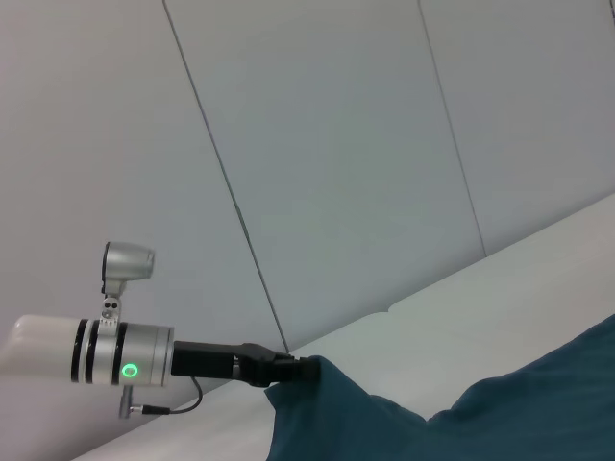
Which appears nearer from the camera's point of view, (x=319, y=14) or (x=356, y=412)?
(x=356, y=412)

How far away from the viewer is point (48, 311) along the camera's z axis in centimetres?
74.6

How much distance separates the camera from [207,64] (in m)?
0.786

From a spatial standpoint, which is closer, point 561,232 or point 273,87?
point 273,87

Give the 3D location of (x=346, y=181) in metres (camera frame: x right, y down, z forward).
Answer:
(0.051, -0.080, 0.885)

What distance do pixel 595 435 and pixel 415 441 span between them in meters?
0.144

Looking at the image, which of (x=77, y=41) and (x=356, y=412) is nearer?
(x=356, y=412)

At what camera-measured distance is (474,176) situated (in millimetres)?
974

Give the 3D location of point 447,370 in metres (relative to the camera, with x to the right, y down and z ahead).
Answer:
(0.147, 0.150, 0.639)

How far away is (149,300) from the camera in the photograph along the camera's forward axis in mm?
793

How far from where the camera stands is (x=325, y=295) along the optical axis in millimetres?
892

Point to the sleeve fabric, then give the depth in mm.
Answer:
[327, 394], 554 mm

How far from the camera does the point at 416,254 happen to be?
0.947 m

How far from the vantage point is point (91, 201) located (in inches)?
29.59

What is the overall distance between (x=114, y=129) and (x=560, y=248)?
26.14 inches

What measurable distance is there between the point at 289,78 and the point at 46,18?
315mm

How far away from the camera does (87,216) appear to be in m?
0.752

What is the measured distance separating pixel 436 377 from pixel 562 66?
65.5cm
